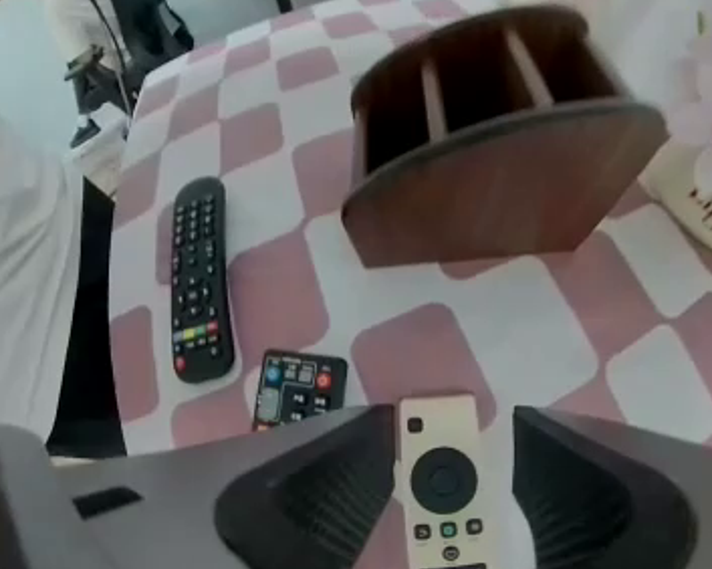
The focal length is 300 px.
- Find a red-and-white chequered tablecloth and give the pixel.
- (265, 295)
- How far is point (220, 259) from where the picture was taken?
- 22.4 centimeters
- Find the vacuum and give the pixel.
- not in this picture
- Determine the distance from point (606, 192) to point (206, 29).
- 232.3 centimeters
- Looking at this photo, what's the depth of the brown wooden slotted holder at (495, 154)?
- 10.7 centimeters
